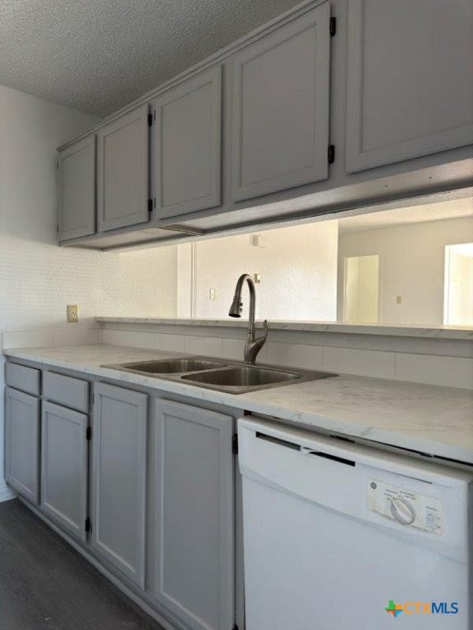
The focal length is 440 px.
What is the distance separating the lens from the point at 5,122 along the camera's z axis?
2.60m

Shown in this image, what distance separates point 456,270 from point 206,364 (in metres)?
5.49

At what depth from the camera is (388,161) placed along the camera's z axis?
127 centimetres

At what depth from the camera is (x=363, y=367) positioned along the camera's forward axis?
1.64 m

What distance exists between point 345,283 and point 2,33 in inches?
252

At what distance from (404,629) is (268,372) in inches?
40.3

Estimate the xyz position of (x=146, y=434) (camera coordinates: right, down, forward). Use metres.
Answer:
(-0.32, 0.43, 1.58)

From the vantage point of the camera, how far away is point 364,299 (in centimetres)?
790

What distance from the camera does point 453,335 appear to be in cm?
139

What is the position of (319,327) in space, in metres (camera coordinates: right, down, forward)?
(0.33, 0.05, 1.74)

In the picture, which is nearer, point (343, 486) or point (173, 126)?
point (343, 486)

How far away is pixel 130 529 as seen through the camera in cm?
165

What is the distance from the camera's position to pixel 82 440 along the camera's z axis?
6.28 feet

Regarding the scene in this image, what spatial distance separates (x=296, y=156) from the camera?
1.50m

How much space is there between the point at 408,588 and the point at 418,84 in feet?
4.00

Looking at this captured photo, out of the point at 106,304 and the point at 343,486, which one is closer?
the point at 343,486

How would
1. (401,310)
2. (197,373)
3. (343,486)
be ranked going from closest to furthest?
1. (343,486)
2. (197,373)
3. (401,310)

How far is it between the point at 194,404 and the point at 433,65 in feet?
3.86

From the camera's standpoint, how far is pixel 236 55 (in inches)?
66.6

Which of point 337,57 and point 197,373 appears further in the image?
point 197,373

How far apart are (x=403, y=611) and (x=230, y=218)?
4.90ft

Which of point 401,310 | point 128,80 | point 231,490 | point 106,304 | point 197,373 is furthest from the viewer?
point 401,310

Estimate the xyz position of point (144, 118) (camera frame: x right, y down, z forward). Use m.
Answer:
(-0.44, -0.94, 2.12)
